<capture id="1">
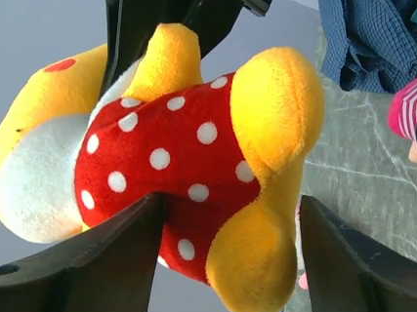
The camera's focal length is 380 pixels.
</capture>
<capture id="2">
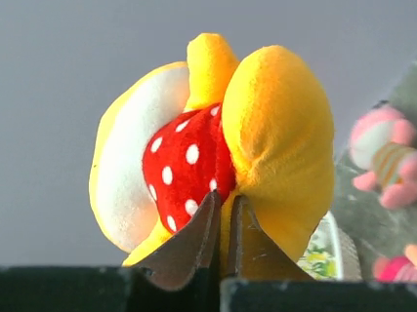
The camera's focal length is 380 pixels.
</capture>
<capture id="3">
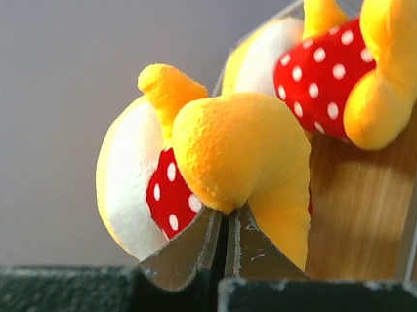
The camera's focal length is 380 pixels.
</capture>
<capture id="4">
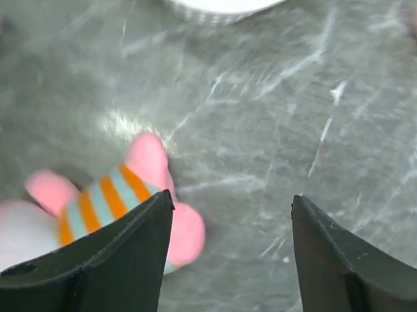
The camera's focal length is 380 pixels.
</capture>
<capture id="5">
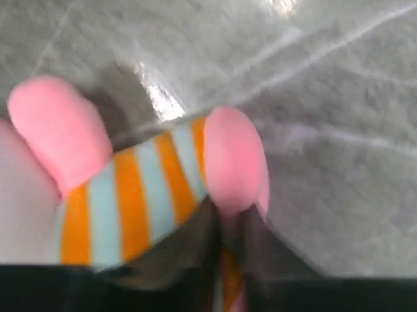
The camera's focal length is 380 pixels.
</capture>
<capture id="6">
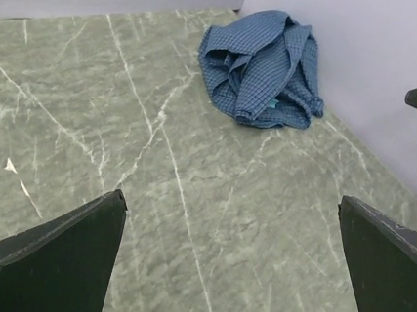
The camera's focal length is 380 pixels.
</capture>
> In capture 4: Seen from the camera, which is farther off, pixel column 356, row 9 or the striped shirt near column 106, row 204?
pixel column 356, row 9
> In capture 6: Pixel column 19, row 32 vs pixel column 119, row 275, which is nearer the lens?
pixel column 119, row 275
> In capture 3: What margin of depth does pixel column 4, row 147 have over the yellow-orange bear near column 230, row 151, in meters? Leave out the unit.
0.215
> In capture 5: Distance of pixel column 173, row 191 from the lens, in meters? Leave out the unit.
0.144
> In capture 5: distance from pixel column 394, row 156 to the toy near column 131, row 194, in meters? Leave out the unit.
0.116
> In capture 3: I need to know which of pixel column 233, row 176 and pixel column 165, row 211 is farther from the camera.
pixel column 165, row 211
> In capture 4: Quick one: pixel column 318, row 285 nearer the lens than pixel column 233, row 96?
Yes.
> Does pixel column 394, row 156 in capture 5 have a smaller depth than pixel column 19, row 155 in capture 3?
Yes.
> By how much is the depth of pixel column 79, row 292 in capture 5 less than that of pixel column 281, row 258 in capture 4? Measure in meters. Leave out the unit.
0.289
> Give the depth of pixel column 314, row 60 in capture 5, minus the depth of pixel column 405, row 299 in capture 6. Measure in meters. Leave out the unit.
0.076
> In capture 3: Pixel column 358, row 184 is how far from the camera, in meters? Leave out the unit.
0.249
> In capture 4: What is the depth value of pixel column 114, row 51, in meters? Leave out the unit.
0.338
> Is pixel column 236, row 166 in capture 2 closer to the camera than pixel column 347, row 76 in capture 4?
Yes.
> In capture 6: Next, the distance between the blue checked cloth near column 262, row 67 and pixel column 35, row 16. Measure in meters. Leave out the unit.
0.406
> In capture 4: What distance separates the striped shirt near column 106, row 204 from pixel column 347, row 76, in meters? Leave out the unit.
0.242
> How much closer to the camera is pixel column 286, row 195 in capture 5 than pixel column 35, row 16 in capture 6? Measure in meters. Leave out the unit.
0.517
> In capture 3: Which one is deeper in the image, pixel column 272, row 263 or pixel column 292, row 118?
pixel column 292, row 118
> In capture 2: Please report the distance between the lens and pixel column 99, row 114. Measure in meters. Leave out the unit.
0.642
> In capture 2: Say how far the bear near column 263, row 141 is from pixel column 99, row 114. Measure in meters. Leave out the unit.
0.551
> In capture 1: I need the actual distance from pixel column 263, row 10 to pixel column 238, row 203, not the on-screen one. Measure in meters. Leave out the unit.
0.115
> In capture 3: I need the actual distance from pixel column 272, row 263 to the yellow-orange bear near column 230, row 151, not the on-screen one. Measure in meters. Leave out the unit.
0.046
